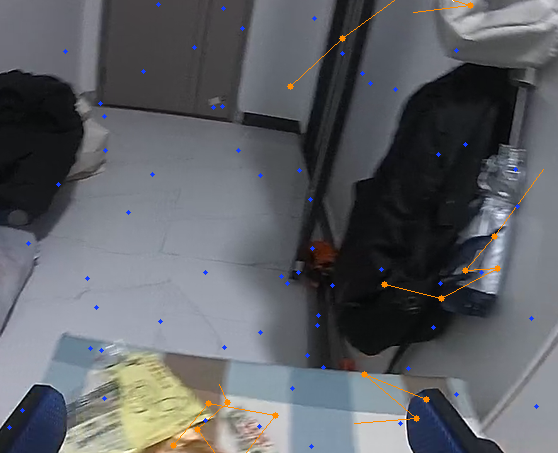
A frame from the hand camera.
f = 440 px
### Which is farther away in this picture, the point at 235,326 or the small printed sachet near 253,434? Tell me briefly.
The point at 235,326 is further.

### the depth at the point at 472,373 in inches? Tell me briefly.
About 21.1 inches.

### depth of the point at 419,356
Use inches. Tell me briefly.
27.3 inches.

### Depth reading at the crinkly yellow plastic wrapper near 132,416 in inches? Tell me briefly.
Somewhere near 11.9 inches.

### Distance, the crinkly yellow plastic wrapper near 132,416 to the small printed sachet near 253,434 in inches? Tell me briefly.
Close to 3.8 inches.

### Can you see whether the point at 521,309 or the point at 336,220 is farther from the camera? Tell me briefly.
The point at 336,220, by depth.

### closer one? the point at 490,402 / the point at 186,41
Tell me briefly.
The point at 490,402 is closer.

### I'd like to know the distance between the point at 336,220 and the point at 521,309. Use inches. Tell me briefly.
Around 36.1 inches.

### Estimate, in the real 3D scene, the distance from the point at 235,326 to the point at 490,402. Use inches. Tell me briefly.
roughly 26.6 inches

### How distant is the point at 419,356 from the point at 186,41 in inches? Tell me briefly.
About 82.5 inches, straight-line.

